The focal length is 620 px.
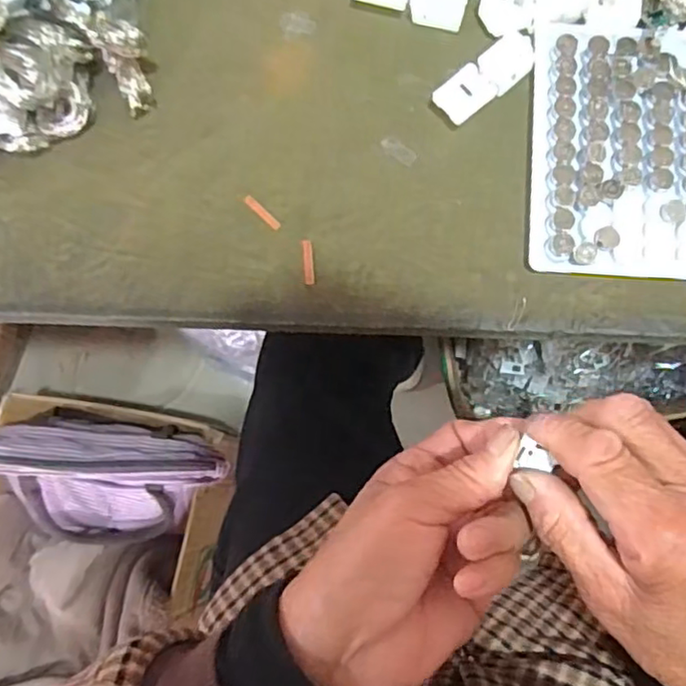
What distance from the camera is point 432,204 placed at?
1.011 feet

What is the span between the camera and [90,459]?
789 mm

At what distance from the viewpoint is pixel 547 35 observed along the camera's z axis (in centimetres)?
31.0

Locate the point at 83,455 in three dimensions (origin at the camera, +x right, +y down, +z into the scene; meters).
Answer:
(-0.296, 0.137, 0.786)

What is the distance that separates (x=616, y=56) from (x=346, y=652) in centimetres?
30.0

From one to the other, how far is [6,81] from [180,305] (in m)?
0.110

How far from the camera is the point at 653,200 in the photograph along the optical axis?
284 mm

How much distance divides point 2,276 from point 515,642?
1.059 feet

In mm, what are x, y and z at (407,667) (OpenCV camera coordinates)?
(25, 123, 222)

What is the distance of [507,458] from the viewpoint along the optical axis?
24.6 cm

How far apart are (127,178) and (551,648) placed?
337mm

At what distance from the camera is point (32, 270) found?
0.325 meters

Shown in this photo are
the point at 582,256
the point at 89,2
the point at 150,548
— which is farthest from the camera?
the point at 150,548

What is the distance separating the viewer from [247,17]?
1.133 ft

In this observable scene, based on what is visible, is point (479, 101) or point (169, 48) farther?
point (169, 48)

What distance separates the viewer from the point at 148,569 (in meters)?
0.852

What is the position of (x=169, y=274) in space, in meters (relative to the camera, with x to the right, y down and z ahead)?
(-0.078, -0.030, 0.317)

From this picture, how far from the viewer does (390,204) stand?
31.1 centimetres

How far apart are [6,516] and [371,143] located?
0.769 m

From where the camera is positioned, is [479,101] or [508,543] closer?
[508,543]

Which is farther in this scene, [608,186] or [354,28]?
[354,28]

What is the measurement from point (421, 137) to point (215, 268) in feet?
0.393

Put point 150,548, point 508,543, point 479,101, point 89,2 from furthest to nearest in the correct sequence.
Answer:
point 150,548 > point 89,2 > point 479,101 > point 508,543
